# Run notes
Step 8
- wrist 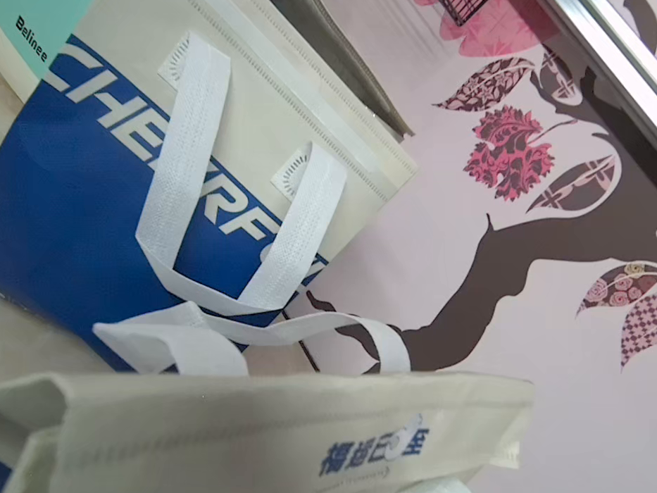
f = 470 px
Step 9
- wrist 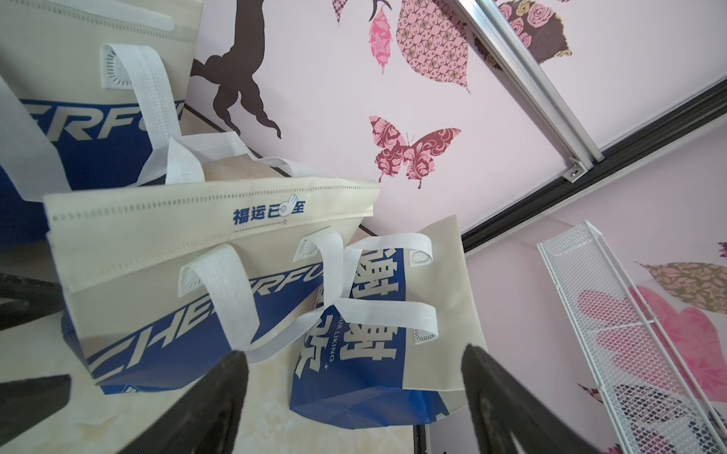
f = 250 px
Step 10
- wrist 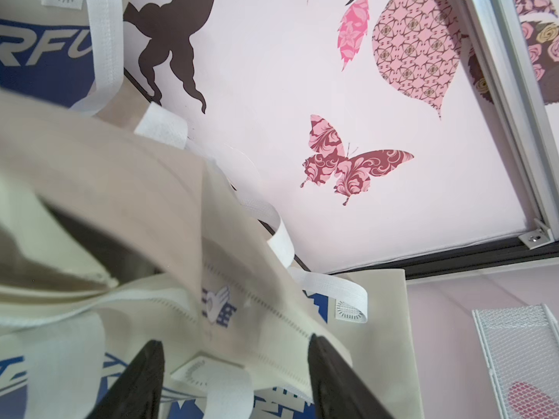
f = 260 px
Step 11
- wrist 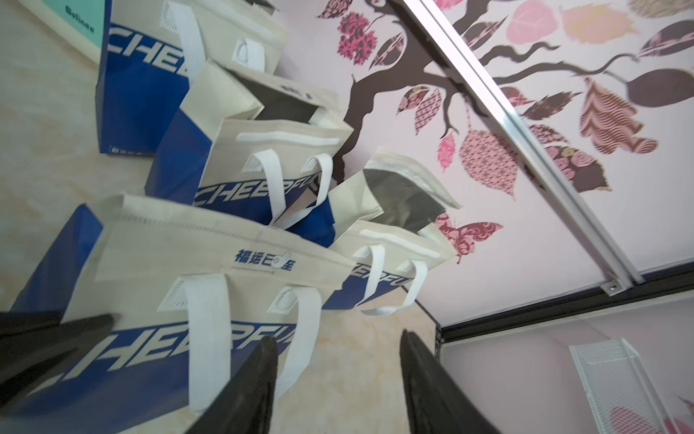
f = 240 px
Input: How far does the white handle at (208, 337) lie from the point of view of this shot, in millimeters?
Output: About 157 millimeters from the camera.
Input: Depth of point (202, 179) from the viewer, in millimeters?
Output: Somewhere near 262 millimeters.
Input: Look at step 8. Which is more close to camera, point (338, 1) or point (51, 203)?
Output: The nearer one is point (51, 203).
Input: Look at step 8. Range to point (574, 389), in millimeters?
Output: It's 467 millimeters away.
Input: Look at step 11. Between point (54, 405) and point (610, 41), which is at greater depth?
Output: I think point (610, 41).
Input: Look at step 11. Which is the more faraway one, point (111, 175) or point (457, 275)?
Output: Looks like point (457, 275).
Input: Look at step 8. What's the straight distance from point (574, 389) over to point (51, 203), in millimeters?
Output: That's roughly 479 millimeters.
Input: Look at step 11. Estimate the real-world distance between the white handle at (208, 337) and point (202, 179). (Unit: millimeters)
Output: Roughly 162 millimeters in a straight line.
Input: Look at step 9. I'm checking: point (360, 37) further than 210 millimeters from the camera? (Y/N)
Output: Y
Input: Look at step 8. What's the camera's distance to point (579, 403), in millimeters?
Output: 466 millimeters.
